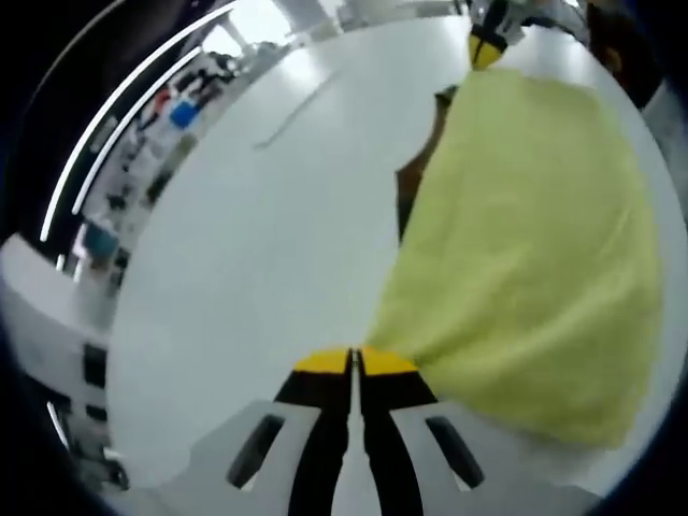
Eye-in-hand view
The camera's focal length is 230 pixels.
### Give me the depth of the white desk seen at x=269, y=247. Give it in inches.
roughly 7.9 in

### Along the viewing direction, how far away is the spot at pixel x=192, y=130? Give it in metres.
roughly 1.452 m

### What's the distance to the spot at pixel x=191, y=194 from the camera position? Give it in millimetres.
roughly 378 mm

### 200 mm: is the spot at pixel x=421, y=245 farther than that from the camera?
no

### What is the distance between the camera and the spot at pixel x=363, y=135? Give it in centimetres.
roughly 21.7 cm

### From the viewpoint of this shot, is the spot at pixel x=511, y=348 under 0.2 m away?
yes

